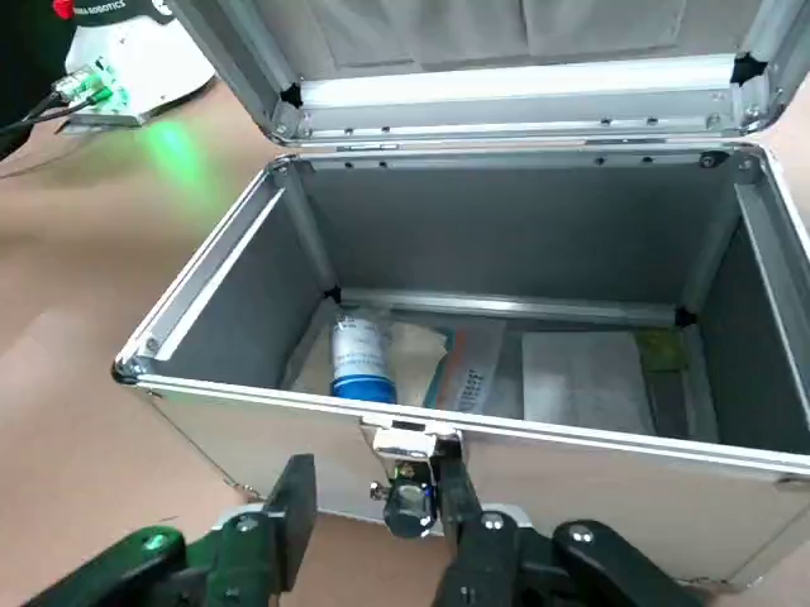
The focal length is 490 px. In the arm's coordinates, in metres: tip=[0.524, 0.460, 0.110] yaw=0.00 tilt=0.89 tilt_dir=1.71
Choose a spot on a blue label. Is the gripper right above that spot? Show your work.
Blue label: at (363, 358)
Where the gripper would land: (384, 485)
Offset right in the image: about -0.025 m
Offset up in the image: about 0.094 m
Image right, in the arm's axes = (cos(yaw), sin(yaw)) = (cos(0.00), sin(0.00)) = (1.000, 0.000)
Image up, in the arm's axes = (-sin(yaw), cos(yaw)) = (0.000, 1.000)
Move = offset right * image right + offset up * image up = -0.025 * (1.000, 0.000) + 0.094 * (0.000, 1.000) = (-0.025, 0.094) m
New position = tip + move = (0.524, 0.460) + (-0.025, 0.094) = (0.499, 0.554) m
Distance to move = sqrt((-0.025)^2 + 0.094^2) = 0.097 m
Lined up (within 0.02 m)? 0.097 >= 0.02, so no
